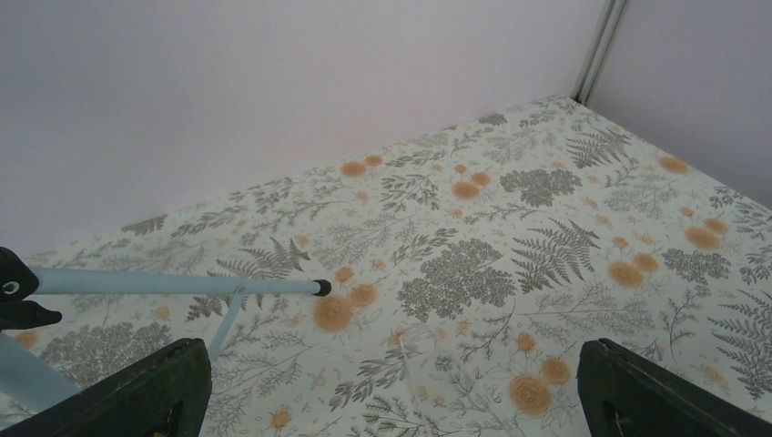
Is the stand leg located at <33, 382> higher or lower than the gripper's aim point in the wrist camera, and by what distance in centimetres?

down: 8.9

Teleop check — nudging the hand 4 cm forward, would it still be short of the stand leg located at <33, 382>? Yes or no?

yes

To grab the stand leg located at <33, 382>, do I steer left or right?

left

